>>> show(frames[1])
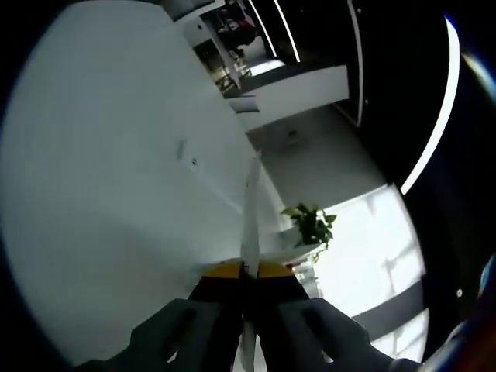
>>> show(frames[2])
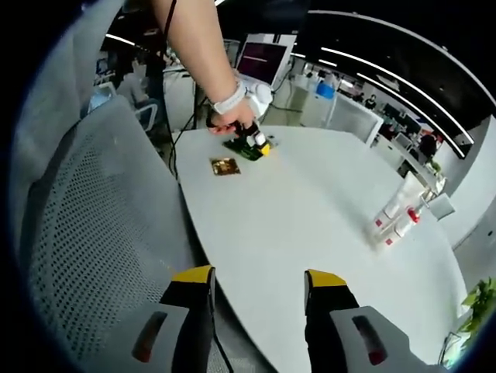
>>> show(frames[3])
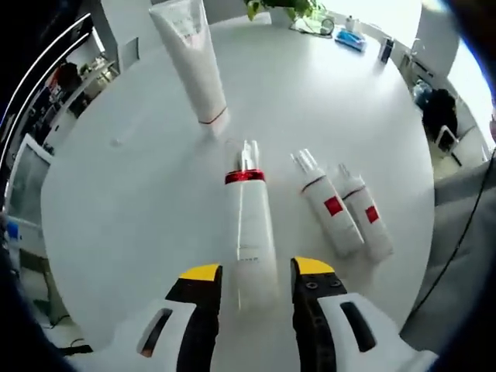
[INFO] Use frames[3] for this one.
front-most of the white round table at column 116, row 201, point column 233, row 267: Point column 233, row 267
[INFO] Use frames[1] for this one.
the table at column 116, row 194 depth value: 13.3 cm
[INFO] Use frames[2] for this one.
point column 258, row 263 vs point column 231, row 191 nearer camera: Point column 258, row 263
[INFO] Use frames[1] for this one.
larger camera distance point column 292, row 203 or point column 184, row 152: Point column 292, row 203
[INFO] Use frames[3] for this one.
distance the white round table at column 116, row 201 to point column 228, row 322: 22.5 cm
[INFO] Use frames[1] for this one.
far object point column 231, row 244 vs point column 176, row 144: Point column 231, row 244
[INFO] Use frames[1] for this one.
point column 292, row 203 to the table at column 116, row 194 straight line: 262.2 cm
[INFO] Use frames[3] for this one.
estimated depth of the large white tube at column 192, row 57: 10.6 cm
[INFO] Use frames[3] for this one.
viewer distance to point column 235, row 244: 12.5 cm
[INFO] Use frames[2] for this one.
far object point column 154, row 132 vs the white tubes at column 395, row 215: Point column 154, row 132
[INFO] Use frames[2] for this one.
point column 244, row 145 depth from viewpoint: 42.7 cm
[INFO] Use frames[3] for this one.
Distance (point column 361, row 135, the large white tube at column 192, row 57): 24.5 cm
